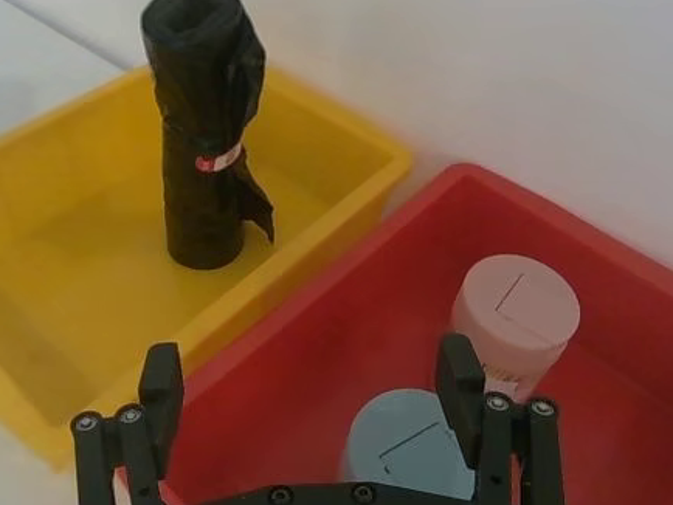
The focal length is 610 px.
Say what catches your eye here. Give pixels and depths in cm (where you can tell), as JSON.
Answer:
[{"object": "red-and-white band", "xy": [220, 163]}, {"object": "pale capped jar", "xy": [515, 312], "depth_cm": 26.2}, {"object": "grey-blue capped jar", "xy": [407, 443], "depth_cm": 21.7}, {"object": "red bin", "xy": [656, 318], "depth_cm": 30.7}]

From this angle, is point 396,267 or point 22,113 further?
point 22,113

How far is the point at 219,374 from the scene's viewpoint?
0.24 meters

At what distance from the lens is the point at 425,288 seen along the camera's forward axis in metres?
0.35

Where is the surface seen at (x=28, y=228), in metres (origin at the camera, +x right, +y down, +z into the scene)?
(-0.188, -0.015, 0.357)

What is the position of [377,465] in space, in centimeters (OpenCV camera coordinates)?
(1.4, 7.2, 21.1)

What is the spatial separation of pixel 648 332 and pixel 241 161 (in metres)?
0.22

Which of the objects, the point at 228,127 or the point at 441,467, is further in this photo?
the point at 228,127

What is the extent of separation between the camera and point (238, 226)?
0.34 metres

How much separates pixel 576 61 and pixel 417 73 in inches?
3.36

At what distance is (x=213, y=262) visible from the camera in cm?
35.2

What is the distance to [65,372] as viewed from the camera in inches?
12.08

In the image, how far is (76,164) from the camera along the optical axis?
36.0cm

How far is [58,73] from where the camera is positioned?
18.54 inches

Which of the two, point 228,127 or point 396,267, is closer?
point 228,127

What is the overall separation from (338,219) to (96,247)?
0.16 m

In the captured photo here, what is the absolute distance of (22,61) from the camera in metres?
0.48

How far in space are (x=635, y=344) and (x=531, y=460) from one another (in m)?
0.21
